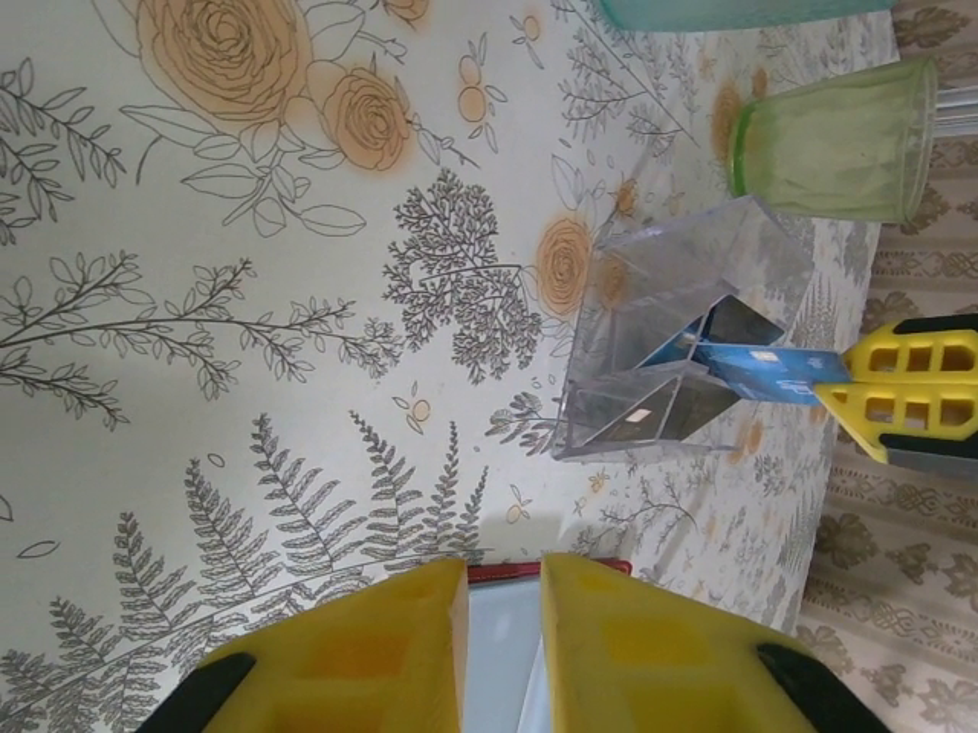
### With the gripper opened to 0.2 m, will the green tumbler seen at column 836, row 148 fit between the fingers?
Yes.

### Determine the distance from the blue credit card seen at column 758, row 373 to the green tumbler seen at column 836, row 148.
Just about 0.145 m.

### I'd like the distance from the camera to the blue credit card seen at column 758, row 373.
About 0.250 m from the camera.

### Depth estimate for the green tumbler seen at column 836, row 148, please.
About 0.306 m.

